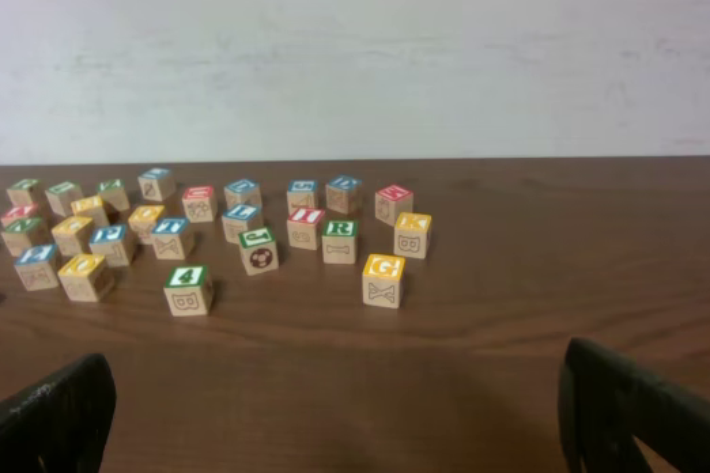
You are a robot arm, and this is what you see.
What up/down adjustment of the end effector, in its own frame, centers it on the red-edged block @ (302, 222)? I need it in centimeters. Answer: 10.0 down
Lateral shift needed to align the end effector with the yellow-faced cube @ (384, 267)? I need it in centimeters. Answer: 4.4 to the right
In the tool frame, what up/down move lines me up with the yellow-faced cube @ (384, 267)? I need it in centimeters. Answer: 10.5 down
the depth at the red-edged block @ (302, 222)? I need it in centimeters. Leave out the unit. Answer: 42.1
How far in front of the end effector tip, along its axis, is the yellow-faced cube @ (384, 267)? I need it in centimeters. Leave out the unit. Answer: 23.6
